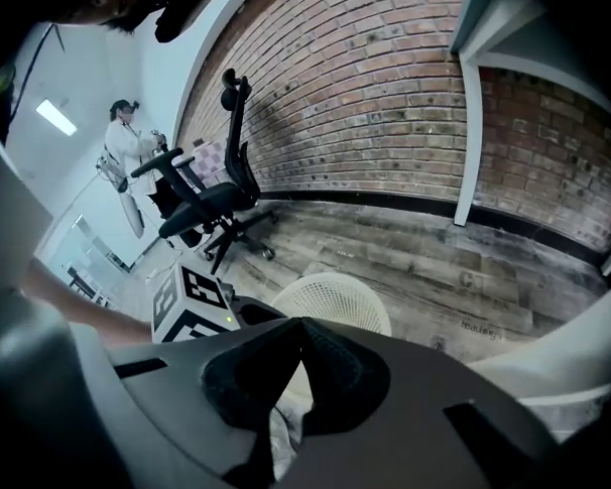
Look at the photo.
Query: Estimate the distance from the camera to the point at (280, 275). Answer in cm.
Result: 75.7 cm.
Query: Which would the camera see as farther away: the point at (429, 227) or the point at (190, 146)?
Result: The point at (190, 146).
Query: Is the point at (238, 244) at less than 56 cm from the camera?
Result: No.
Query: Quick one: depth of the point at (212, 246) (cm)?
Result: 105.8 cm.
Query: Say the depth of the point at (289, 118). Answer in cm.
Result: 76.2 cm.
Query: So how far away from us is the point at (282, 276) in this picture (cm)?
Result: 75.0 cm.
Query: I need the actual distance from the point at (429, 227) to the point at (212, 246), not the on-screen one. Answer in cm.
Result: 139.2 cm.
